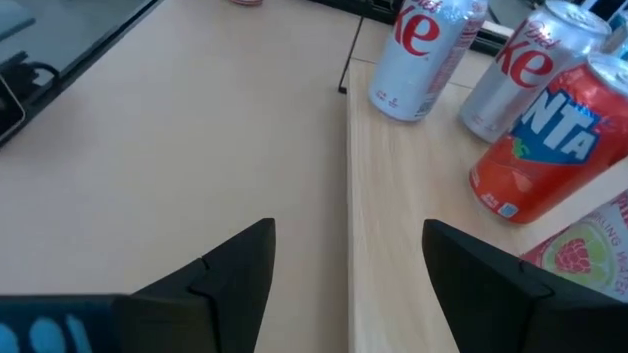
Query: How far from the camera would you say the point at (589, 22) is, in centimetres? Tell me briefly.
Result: Roughly 25.1 cm from the viewpoint.
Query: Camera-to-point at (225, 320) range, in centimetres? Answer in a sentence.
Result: That's 6.6 cm.
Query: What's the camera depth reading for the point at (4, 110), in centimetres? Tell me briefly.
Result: Depth: 24.9 cm.
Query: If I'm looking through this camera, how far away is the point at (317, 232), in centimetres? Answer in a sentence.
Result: It's roughly 26.8 cm from the lens.
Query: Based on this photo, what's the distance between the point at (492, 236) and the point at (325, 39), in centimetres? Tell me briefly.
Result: Best guess: 37.5 cm.
